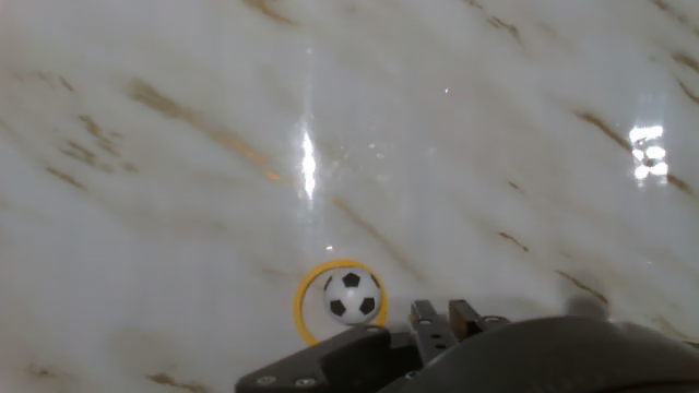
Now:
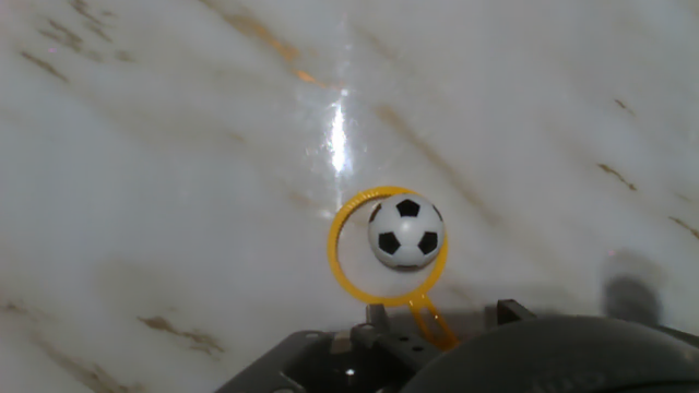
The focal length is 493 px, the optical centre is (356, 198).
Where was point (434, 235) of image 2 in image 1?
[371, 300]
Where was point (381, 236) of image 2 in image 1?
[331, 303]
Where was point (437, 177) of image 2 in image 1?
[377, 249]
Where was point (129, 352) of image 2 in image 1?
out of view
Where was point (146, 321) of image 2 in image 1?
[153, 377]
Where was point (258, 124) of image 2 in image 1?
[237, 215]
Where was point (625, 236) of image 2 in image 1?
[522, 288]
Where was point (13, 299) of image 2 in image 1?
[46, 365]
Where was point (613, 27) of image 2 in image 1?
[504, 129]
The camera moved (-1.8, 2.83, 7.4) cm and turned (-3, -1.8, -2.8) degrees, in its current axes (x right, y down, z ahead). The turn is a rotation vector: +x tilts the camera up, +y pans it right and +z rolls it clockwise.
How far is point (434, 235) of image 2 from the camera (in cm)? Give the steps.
In image 1: (371, 300)
Lens distortion: small
Corrected for the turn = (371, 300) rotated by (3, 1.8, 2.8) degrees = (382, 274)
Disparity in x = 382 − 434 = -52 px
Pixels from centre = 382 − 356 = 26 px
Depth = (focal length × move right − pixels from centre × move ahead) ÷ disparity = (493 × (-1.8) − 26 × 7.4) ÷ (-52) = (-887.4 − 192.4) ÷ (-52) = -1079.8 ÷ (-52) = 20.8 cm
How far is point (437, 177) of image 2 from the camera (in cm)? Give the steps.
In image 1: (377, 249)
Lens distortion: small
Corrected for the turn = (377, 249) rotated by (3, 1.8, 2.8) degrees = (391, 224)
Disparity in y = 224 − 177 = 47 px
Pixels from centre = 224 − 198 = 26 px
Depth = (focal length × move down − pixels from centre × move ahead) ÷ disparity = (493 × 2.83 − 26 × 7.4) ÷ 47 = (1395.19 − 192.4) ÷ 47 = 1202.79 ÷ 47 = 25.6 cm
